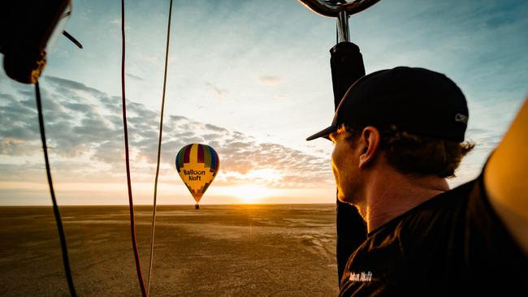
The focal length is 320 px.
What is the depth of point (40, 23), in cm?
33.5
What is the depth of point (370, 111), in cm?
54.1
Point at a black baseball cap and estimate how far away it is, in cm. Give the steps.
Location: (404, 104)
Edges: (340, 104), (465, 104)
Apparent size = 465 − 340 = 125 px
Physical size ≈ 20.0 cm
Distance = focal length × physical size / apparent size = 320 × 20.0 / 125 = 51.2 cm
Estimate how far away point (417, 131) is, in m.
0.507
